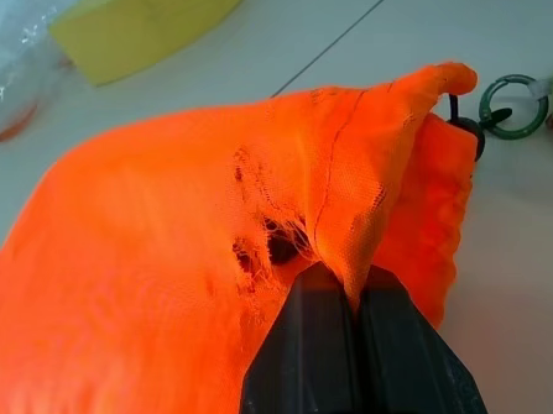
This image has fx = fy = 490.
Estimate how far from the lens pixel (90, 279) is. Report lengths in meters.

0.166 m.

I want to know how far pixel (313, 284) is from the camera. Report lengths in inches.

3.1 in.

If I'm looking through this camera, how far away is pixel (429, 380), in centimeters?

6.3 cm.

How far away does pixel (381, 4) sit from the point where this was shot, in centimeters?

29.7 cm.

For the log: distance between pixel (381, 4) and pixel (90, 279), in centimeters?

23.2 cm.

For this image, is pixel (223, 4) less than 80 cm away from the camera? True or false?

True.

